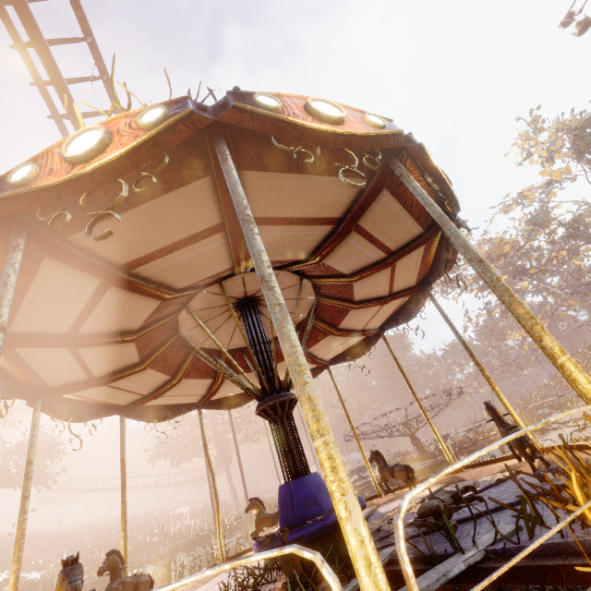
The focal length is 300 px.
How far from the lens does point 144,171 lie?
262cm

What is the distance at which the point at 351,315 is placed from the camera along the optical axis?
6.40 metres

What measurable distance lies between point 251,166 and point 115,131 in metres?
1.12

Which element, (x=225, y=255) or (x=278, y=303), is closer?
(x=278, y=303)

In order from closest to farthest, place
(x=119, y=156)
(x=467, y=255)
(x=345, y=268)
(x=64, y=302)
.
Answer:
(x=119, y=156) → (x=467, y=255) → (x=64, y=302) → (x=345, y=268)

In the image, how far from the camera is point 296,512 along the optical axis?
12.6 ft

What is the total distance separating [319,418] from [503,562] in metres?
2.30

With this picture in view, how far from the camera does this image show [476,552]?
2.40 m

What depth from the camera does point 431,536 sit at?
131 inches

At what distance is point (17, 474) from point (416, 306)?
32848 millimetres

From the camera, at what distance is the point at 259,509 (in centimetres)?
627

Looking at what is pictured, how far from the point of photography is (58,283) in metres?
3.19

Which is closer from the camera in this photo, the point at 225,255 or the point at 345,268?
the point at 225,255

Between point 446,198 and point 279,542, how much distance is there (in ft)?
15.2

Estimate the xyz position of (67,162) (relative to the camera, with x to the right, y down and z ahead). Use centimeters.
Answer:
(-175, -103, 228)

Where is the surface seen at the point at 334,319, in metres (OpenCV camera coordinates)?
(0.87, 0.54, 6.58)

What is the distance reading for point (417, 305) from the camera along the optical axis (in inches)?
268

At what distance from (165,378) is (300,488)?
345 cm

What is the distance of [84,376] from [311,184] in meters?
4.71

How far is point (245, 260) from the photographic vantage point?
3809 millimetres

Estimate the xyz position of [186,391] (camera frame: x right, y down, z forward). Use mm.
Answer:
(-2490, 2215, 6781)

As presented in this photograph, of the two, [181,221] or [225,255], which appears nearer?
[181,221]

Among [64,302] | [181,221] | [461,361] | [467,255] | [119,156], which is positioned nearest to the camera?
[119,156]
